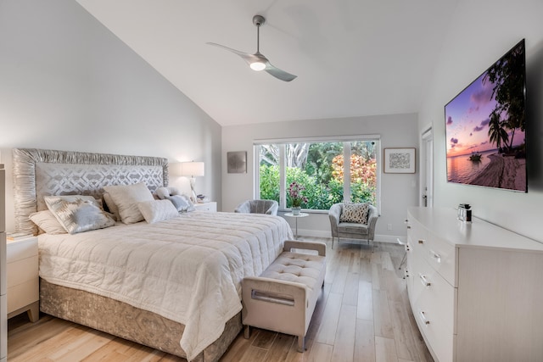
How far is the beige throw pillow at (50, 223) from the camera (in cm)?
253.7
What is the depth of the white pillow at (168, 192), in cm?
384.1
